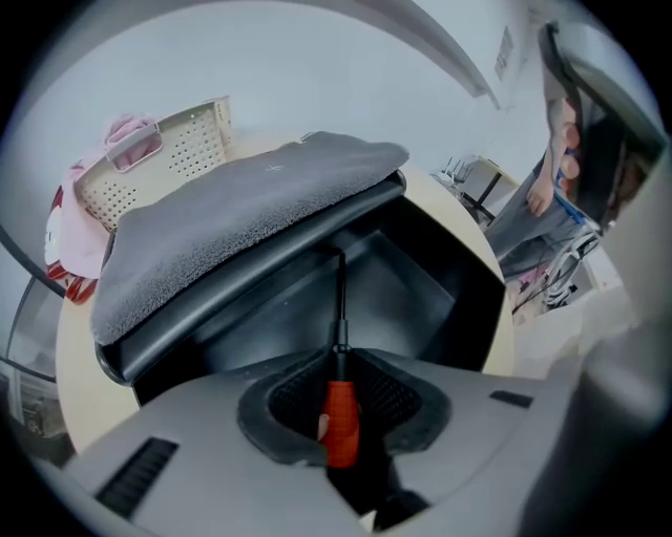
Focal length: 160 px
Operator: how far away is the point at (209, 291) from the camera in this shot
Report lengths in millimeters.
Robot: Approximately 57 mm
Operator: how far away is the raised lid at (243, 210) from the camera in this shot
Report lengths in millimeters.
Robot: Approximately 65 mm
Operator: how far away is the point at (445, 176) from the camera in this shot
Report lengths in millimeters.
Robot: Approximately 1081 mm
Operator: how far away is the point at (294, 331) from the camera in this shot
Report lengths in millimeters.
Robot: Approximately 111 mm
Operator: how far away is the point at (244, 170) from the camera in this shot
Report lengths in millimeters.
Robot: Approximately 100 mm
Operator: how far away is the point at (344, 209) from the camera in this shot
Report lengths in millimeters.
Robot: Approximately 94 mm
